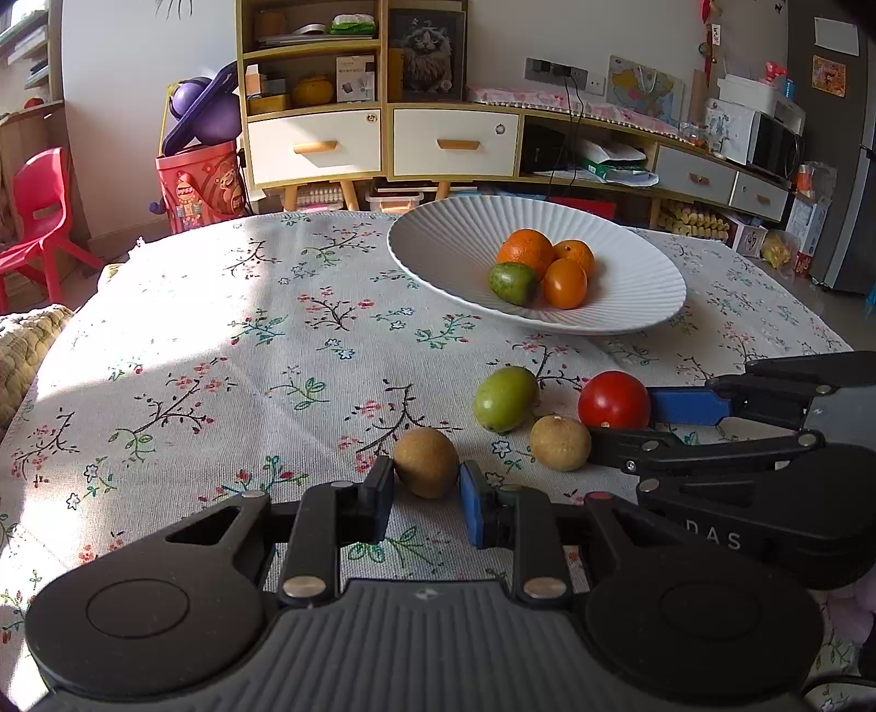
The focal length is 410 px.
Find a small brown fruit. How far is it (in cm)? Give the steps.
Pixel: (427, 460)
Edges: (425, 428), (425, 498)
Span in pixels = 498 - 428 = 70 px
Actual span ~ 2.7 cm
Depth = focal length * actual span / span in pixels = 410 * 2.7 / 70 = 15.8 cm
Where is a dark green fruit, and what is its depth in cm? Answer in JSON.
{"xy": [512, 280], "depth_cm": 24.5}
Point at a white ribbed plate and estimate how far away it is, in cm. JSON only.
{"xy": [445, 243], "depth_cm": 29.4}
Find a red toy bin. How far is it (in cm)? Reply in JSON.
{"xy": [202, 184], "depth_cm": 92.5}
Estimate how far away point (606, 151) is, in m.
1.126
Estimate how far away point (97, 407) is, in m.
0.177
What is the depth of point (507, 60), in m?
1.067
